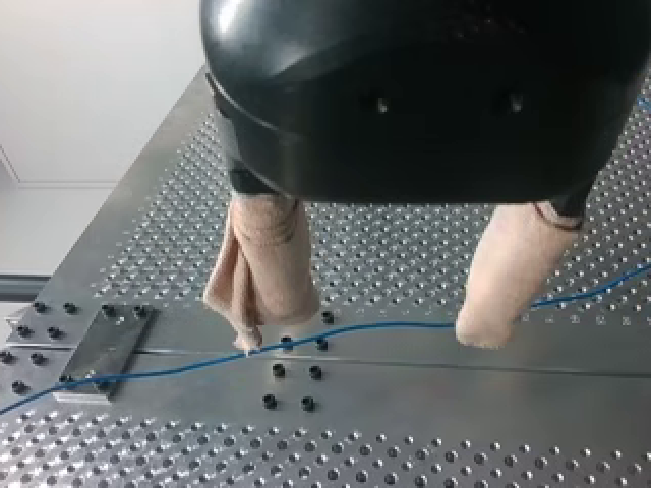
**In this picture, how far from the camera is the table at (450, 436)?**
432 millimetres, roughly.

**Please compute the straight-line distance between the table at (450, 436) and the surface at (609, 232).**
Close to 274 millimetres.

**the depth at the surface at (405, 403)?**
Roughly 458 millimetres from the viewpoint.

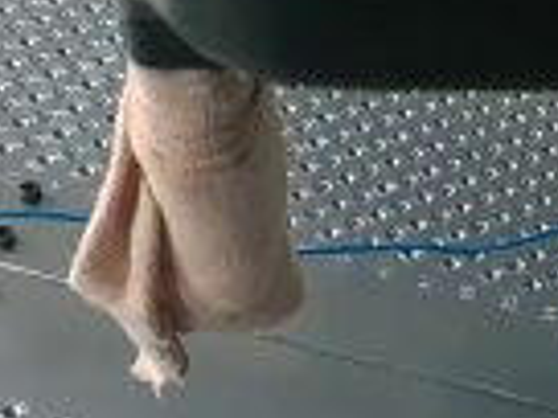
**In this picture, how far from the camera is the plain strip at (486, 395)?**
533 millimetres, roughly.

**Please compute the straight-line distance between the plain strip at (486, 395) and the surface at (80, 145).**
Close to 231 millimetres.

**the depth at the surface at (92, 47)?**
Roughly 667 millimetres from the viewpoint.

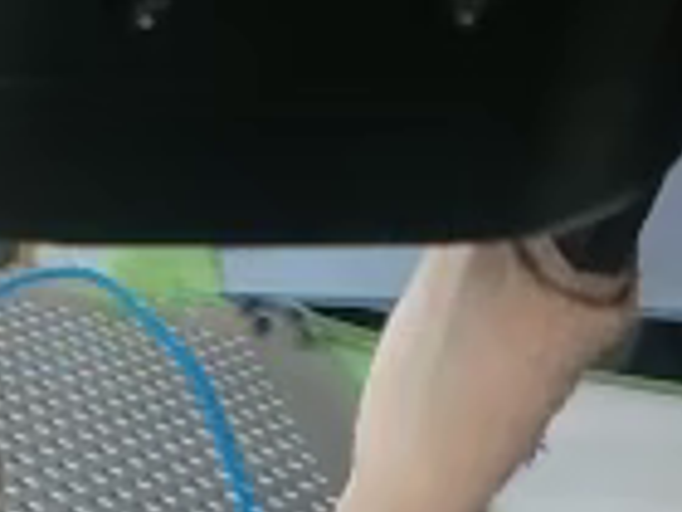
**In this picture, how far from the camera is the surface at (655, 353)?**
991 millimetres, roughly.

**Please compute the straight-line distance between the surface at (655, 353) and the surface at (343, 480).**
Close to 373 millimetres.

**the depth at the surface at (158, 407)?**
Roughly 699 millimetres from the viewpoint.

